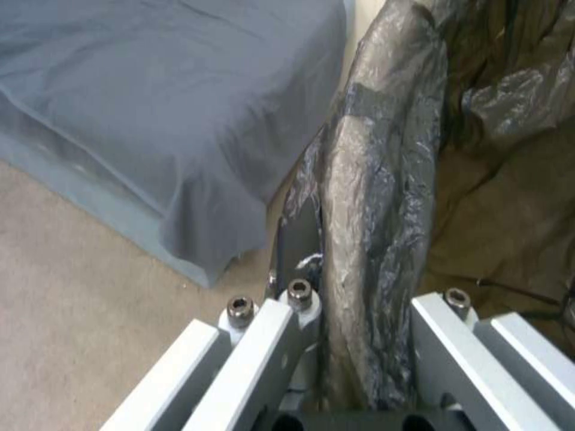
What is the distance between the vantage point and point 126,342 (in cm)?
58.6

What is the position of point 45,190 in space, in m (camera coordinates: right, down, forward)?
(-0.698, -0.064, 0.837)

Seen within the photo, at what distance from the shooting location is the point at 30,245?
725 mm

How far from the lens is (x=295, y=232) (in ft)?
0.44

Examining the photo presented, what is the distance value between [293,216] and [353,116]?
0.139 ft

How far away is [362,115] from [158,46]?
2.107ft

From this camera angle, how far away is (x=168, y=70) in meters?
0.56

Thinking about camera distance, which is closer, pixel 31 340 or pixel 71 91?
pixel 71 91

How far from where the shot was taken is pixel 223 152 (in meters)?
0.47

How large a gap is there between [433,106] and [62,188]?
0.92m

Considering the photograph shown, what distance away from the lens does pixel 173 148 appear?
0.44 meters

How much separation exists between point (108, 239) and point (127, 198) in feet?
0.68

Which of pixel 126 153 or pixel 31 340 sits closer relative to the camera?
pixel 126 153

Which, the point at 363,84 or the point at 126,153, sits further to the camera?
the point at 126,153

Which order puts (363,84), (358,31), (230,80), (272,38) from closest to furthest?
(363,84) < (230,80) < (272,38) < (358,31)

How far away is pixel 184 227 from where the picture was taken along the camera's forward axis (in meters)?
0.47

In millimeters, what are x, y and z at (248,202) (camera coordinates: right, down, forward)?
(-69, -22, 502)

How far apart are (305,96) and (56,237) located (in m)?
0.68

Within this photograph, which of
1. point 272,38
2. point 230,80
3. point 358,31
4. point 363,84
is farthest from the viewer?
point 358,31

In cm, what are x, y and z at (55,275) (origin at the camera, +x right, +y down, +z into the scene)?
(-53.7, 9.7, 67.3)

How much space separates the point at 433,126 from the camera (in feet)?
0.46

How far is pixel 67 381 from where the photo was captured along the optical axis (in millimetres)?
541

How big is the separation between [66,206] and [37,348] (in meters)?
0.33
